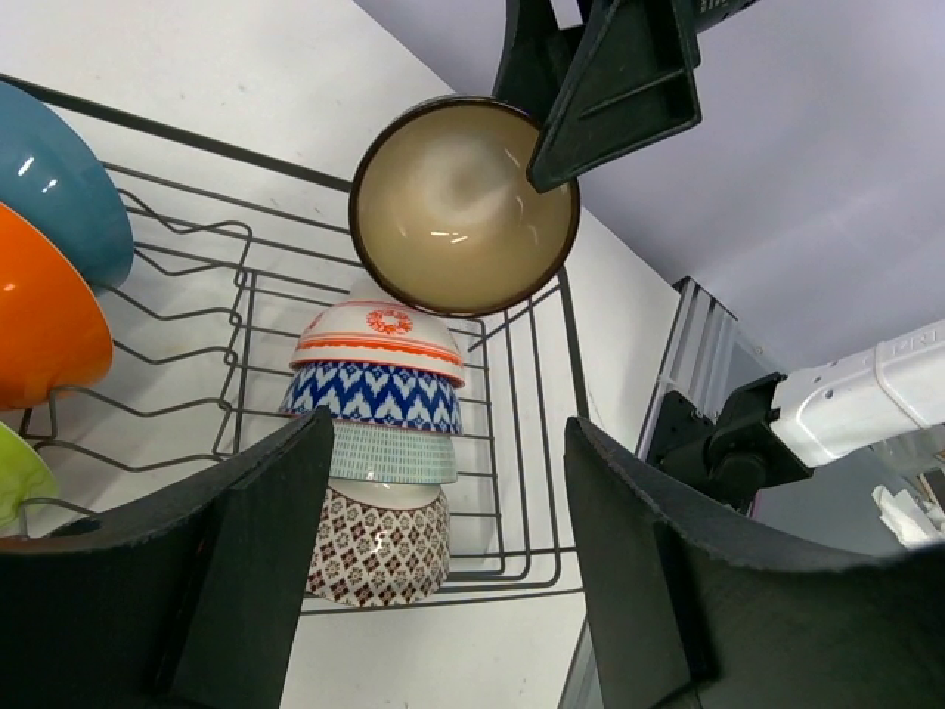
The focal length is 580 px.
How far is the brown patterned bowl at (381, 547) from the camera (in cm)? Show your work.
Physical size ≈ 6.1 cm
Opposite edges: (376, 604), (383, 483)
Size in pixels = √((383 − 376)² + (604 − 483)²) = 121 px
Distance = focal length × physical size / size in pixels = 580 × 6.1 / 121 = 29.2 cm
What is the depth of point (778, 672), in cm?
5.2
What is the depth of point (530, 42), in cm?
29.3
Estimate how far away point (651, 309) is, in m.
0.68
